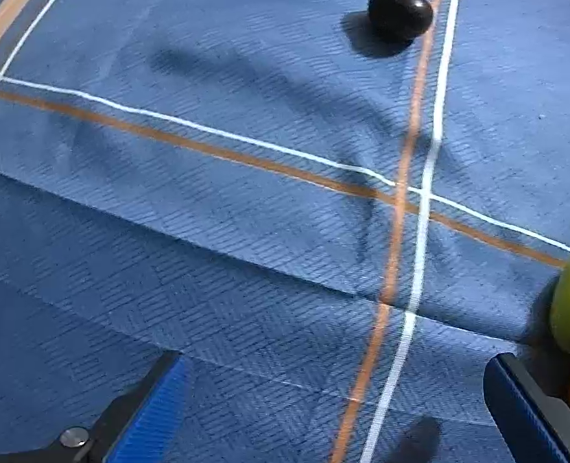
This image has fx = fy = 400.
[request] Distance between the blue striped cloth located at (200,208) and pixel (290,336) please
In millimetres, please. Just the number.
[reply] 52
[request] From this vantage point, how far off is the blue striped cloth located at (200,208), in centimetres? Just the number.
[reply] 13.3
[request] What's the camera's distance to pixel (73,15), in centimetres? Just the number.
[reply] 15.5
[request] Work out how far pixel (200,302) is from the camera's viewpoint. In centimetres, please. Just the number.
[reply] 12.6
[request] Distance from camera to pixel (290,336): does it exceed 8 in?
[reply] no
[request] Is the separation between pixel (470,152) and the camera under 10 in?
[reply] yes
